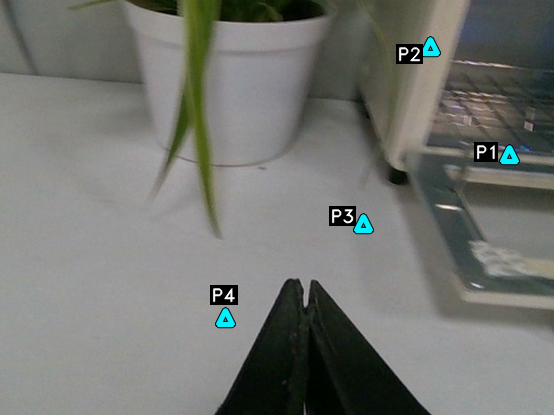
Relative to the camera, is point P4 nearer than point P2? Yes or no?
Yes
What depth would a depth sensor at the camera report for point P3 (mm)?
About 381 mm
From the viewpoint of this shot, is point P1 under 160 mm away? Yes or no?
No
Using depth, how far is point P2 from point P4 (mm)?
About 233 mm
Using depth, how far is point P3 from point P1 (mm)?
About 130 mm
